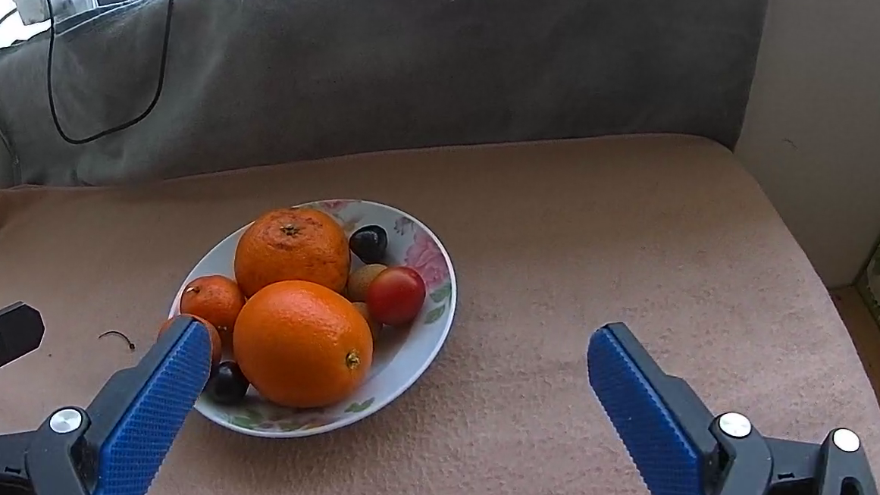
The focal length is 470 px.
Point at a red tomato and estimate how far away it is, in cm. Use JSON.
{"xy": [399, 289], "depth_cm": 24.7}
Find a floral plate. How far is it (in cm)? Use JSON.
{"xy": [407, 351], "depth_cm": 23.6}
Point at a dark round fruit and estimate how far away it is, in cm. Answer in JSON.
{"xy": [369, 242], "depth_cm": 29.1}
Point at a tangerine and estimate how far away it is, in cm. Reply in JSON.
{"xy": [302, 344], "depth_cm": 19.7}
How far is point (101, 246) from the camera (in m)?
0.390
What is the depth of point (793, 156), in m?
0.352
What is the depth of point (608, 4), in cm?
29.8
